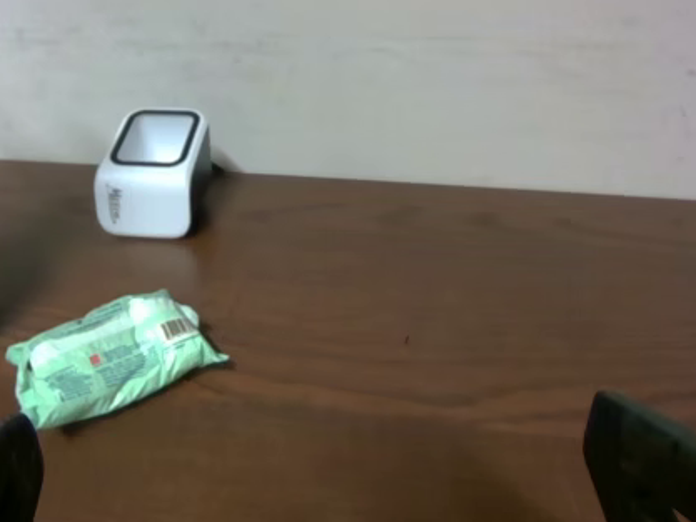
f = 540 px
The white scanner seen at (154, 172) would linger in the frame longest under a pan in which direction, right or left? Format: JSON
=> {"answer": "left"}
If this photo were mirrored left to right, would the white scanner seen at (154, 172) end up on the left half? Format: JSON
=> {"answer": "no"}
